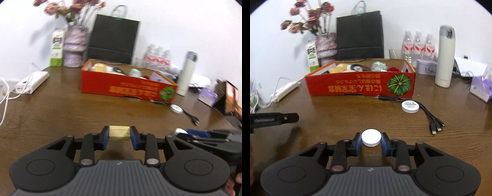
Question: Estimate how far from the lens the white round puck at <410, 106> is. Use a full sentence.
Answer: The white round puck at <410, 106> appears at a camera distance of 9.3 inches.

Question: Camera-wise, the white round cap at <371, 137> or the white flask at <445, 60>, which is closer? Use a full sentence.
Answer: Of the white round cap at <371, 137> and the white flask at <445, 60>, the one in front from the camera's view is the white round cap.

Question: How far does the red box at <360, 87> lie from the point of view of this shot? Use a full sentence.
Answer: From where the picture was taken, the red box at <360, 87> is about 11.4 inches away.

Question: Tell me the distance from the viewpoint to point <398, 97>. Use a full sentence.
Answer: From the lens, point <398, 97> is about 10.5 inches away.

